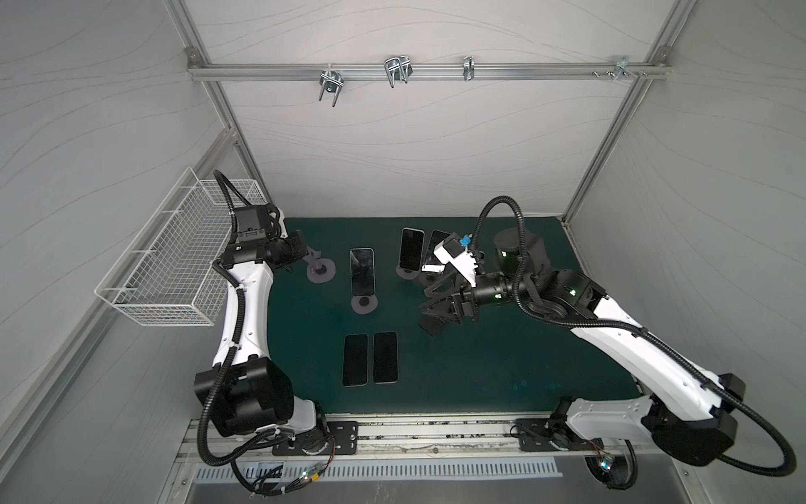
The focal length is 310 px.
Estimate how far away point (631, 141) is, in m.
0.941
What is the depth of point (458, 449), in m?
0.744
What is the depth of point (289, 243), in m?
0.699
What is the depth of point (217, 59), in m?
0.821
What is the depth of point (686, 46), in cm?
77.5
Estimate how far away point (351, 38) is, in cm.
78.7
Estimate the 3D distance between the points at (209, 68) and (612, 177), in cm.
124.4
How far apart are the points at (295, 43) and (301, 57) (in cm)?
3.3
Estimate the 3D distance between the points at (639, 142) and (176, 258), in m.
1.263
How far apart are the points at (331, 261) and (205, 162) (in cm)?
42.6
